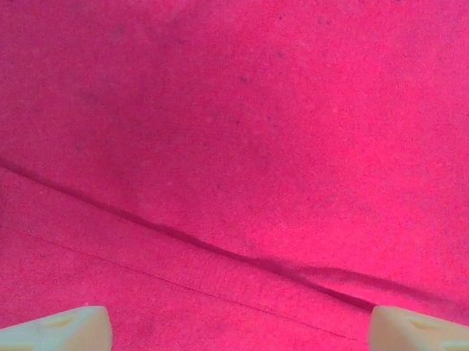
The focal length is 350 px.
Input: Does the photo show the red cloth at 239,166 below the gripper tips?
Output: no
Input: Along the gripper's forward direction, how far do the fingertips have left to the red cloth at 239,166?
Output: approx. 9.3 centimeters
